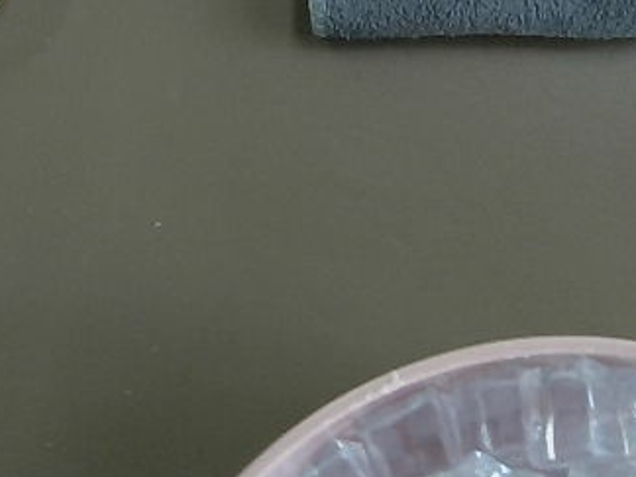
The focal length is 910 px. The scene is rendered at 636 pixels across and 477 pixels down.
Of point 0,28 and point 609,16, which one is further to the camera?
point 0,28

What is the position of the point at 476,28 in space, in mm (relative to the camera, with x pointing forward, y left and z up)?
(288, -51, 68)

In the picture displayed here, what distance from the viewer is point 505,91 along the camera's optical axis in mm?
297

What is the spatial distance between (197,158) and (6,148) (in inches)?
2.50

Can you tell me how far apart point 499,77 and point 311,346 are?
4.26 inches

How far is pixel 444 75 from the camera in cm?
29.9

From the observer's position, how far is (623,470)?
210 millimetres

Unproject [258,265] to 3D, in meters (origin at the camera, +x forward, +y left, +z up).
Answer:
(0.301, 0.019, -0.009)

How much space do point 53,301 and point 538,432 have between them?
16.9 centimetres

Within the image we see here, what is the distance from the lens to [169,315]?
30.3 cm

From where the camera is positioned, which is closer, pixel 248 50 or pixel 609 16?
pixel 609 16

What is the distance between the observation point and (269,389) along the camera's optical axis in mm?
298

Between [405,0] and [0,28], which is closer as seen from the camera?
[405,0]

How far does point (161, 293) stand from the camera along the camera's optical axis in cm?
30.3

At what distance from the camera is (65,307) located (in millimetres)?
306

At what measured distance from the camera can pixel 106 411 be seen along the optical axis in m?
0.303

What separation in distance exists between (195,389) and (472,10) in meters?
0.151

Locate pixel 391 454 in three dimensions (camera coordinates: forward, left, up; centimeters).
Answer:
(22.5, -1.8, -5.2)

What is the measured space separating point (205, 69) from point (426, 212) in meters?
0.089

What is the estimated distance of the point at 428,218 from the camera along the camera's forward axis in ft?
0.973

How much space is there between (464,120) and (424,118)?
0.013m
